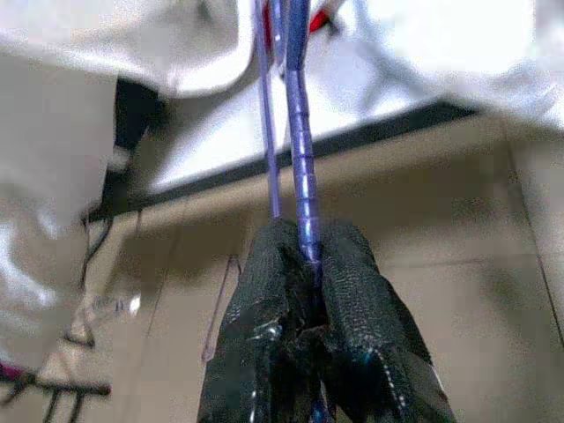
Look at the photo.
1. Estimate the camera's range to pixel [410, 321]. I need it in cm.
6.2 cm
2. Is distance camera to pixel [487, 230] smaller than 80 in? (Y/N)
Y
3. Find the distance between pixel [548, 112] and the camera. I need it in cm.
12.8 cm
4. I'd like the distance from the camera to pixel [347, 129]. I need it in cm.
17.9 cm
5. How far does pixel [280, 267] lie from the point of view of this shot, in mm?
71 mm
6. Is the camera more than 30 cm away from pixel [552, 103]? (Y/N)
N
